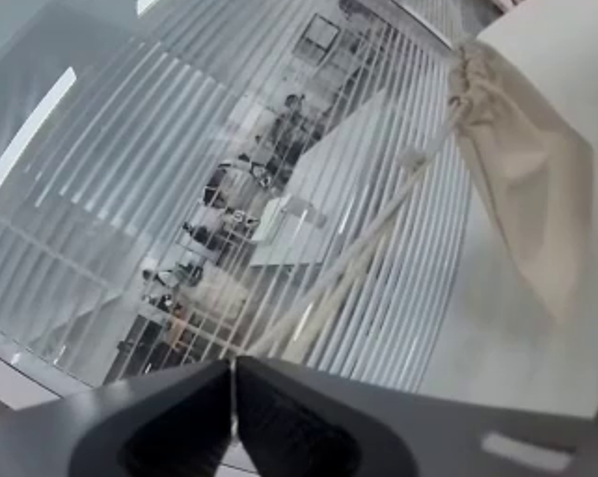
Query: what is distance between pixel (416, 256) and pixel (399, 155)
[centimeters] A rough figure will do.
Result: Approximately 20 centimeters.
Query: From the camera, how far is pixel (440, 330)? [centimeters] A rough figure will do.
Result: Approximately 50 centimeters.
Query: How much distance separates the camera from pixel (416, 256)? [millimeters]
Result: Approximately 526 millimeters.
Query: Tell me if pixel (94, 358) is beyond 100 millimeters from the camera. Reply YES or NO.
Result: YES.
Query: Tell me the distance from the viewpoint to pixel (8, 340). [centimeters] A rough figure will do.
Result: Approximately 22 centimeters.
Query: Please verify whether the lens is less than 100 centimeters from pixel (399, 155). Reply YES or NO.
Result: YES.
